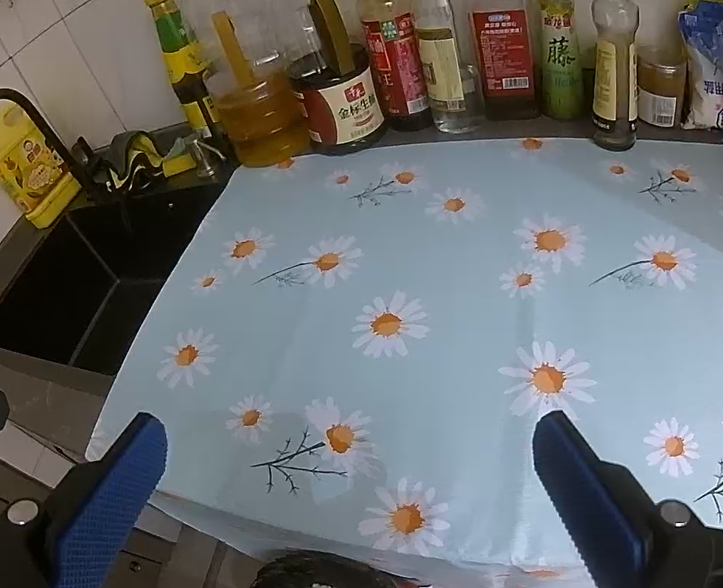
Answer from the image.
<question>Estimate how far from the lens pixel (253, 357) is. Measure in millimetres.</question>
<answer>Its depth is about 368 millimetres.</answer>
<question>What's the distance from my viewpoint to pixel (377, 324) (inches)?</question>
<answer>Close to 14.0 inches.</answer>
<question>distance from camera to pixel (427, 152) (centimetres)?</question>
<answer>Pixel (427, 152) sits about 49.5 centimetres away.</answer>
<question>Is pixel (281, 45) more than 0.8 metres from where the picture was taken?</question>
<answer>no</answer>
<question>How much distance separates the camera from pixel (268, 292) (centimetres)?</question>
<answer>The camera is 41.3 centimetres from pixel (268, 292).</answer>
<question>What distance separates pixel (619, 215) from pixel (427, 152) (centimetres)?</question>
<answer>My estimate is 22.7 centimetres.</answer>
